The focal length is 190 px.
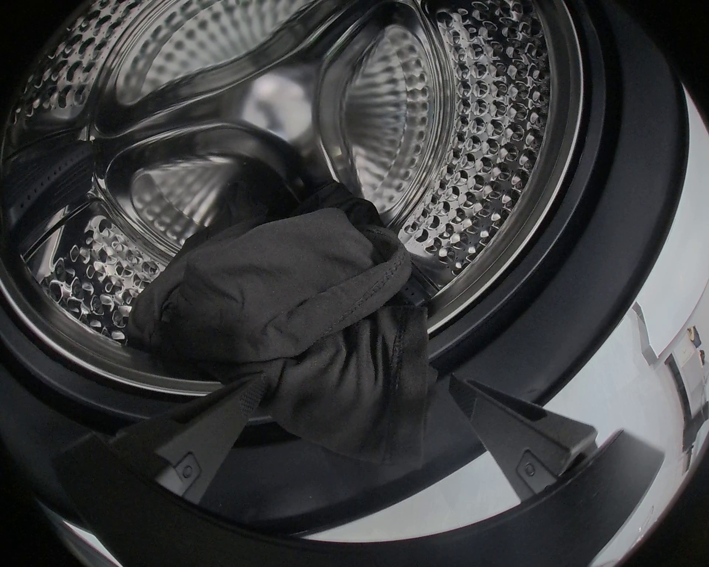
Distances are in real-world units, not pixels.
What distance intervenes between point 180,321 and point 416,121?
40.2cm

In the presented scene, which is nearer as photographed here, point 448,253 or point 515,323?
point 515,323

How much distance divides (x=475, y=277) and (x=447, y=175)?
22.3 centimetres

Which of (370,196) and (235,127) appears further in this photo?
(370,196)

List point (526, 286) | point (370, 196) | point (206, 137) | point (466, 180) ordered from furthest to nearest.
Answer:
point (370, 196)
point (466, 180)
point (206, 137)
point (526, 286)

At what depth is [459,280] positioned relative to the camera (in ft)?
0.451

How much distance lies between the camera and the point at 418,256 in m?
0.280

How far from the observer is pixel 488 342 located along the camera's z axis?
10.0 centimetres

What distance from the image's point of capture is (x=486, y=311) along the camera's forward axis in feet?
0.350

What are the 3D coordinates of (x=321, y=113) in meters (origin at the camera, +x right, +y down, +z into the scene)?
(-0.035, -0.182, 0.163)

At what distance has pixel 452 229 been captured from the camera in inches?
9.76

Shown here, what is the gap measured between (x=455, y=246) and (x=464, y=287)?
0.139 meters

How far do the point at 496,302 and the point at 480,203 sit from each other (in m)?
0.177

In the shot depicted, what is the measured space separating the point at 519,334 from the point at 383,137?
0.298 metres

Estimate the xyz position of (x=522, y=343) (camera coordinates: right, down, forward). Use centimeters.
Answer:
(9.9, 3.5, 8.7)

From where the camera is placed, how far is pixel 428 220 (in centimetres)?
28.4

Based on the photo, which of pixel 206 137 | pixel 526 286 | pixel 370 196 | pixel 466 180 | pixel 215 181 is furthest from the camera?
pixel 370 196

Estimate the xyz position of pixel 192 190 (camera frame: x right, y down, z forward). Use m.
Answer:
(-0.198, -0.115, 0.179)

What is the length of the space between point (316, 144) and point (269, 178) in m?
0.066

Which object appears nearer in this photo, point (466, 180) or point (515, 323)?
point (515, 323)

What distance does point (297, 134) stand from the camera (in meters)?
0.169

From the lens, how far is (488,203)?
20.5cm

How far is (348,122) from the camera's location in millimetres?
196
